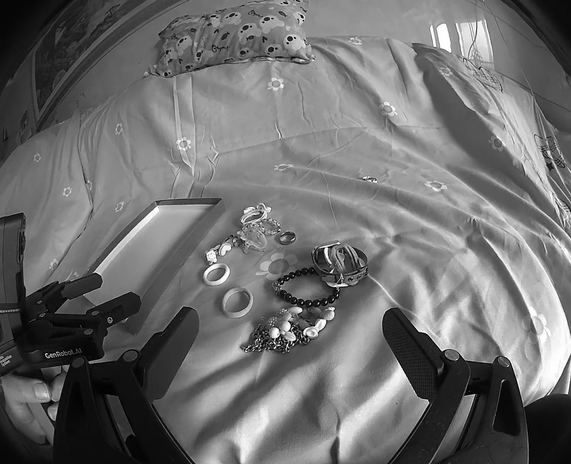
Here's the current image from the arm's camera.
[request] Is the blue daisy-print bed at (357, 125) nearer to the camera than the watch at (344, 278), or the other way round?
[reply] The watch.
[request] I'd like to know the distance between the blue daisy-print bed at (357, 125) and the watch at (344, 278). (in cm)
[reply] About 46.5 centimetres.
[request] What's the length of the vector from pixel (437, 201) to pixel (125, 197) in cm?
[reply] About 86.8 centimetres.
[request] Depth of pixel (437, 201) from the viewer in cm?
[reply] About 27.3 centimetres.
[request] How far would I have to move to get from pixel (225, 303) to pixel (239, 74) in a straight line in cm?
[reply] About 64.8 centimetres.
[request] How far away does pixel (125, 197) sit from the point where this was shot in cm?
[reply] About 59.8 centimetres.
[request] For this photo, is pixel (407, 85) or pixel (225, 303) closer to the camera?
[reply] Pixel (225, 303).
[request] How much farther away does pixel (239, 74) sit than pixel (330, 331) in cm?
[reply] About 32.7 centimetres.
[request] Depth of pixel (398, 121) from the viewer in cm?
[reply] About 45.7 centimetres.
